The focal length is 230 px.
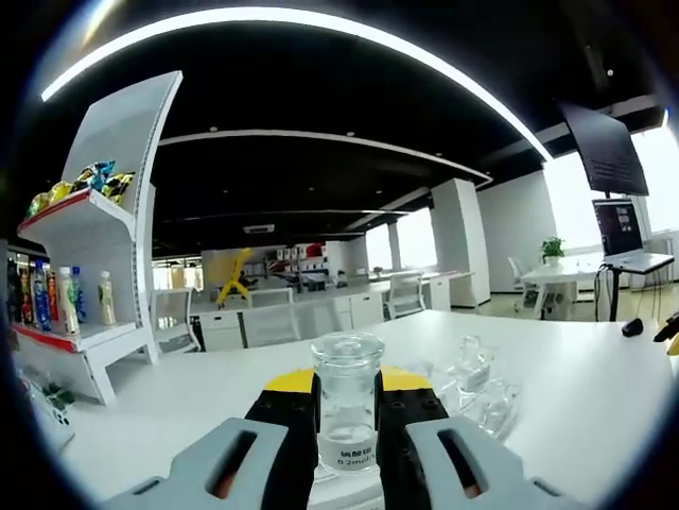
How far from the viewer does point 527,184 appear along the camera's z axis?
134.82 inches

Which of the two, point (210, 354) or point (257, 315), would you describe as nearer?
point (210, 354)

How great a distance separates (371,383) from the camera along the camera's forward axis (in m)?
0.089

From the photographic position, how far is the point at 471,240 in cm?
388.7

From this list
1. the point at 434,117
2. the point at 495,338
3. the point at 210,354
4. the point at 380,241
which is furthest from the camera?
the point at 380,241

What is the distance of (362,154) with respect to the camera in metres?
3.226

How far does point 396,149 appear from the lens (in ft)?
9.773

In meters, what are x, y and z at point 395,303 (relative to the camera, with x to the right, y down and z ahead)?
(0.581, 0.528, 2.591)

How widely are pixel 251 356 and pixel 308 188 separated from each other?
3814mm

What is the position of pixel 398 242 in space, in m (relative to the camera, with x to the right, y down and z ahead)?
(1.291, -0.401, 5.458)

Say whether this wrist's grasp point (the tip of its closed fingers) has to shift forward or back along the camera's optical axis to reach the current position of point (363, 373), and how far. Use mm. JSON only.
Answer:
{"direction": "back", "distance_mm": 36}

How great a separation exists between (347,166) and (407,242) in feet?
8.937

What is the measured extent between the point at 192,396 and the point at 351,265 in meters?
5.062

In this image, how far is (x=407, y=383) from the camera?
81mm

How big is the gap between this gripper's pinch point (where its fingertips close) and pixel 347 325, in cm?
233.0

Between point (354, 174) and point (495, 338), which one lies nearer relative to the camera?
point (495, 338)

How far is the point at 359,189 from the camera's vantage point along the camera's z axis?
4441mm

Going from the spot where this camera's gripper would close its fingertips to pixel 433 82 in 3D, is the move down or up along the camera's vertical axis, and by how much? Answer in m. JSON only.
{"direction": "up", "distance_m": 2.028}

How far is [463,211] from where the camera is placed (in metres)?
3.900

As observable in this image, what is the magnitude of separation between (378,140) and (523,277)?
8.317 ft

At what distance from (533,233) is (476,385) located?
4.989 metres

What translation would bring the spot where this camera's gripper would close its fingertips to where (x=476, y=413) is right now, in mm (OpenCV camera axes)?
(182, 163, 89)

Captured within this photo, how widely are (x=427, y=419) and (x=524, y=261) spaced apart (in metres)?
3.281

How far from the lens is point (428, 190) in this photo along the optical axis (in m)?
4.768

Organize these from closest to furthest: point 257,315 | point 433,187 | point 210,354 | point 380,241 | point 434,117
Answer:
point 210,354 → point 257,315 → point 434,117 → point 433,187 → point 380,241

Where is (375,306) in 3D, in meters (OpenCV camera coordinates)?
(0.327, 0.544, 2.510)

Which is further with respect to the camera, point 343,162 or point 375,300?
point 343,162
